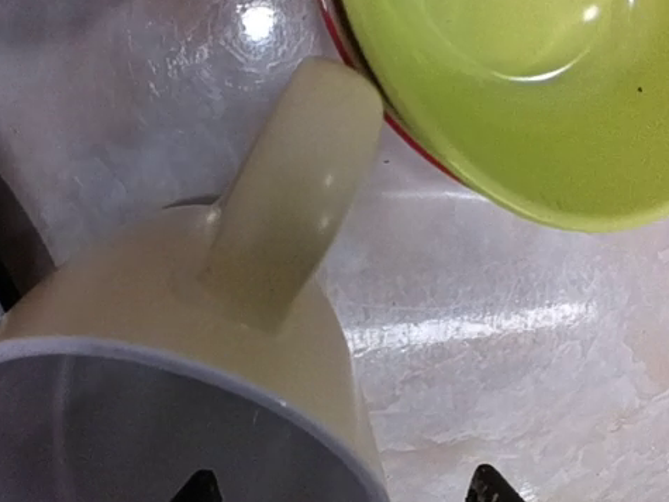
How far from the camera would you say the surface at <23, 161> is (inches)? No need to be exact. Looking through the camera, the surface at <23, 161> is about 5 in away.
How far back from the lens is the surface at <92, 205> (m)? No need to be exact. Measured from the camera, the surface at <92, 205> is 0.15 m away.
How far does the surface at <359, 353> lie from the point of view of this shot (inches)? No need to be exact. The distance from the camera to the surface at <359, 353> is 7 in.
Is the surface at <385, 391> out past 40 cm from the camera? No
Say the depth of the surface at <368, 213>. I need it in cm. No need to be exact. The range from the camera to the surface at <368, 213> is 16 cm.
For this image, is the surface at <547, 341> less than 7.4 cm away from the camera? No
